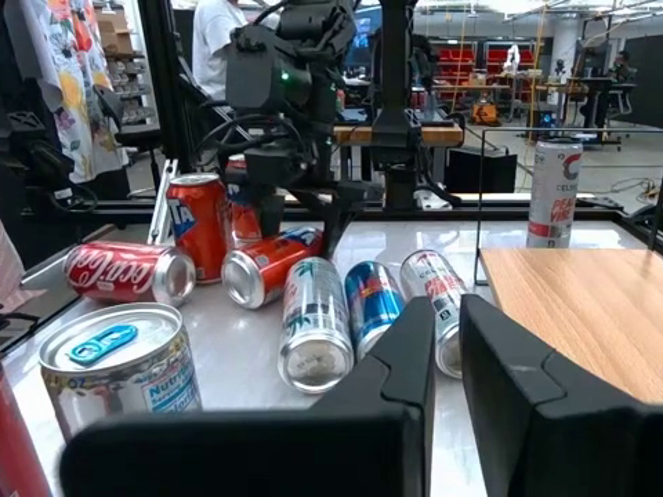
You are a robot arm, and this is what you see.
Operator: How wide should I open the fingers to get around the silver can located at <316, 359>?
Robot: 51 mm
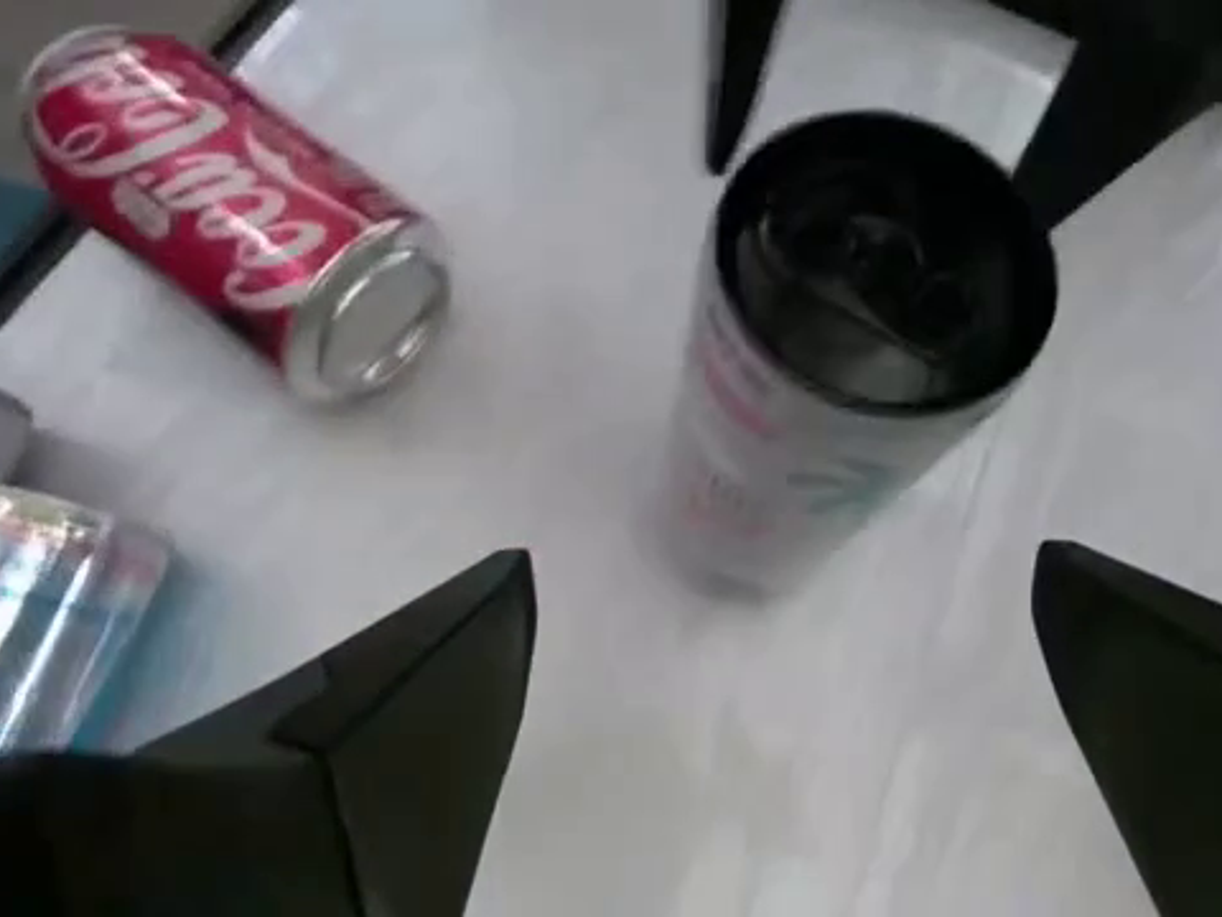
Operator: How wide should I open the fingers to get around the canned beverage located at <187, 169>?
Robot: 56 mm
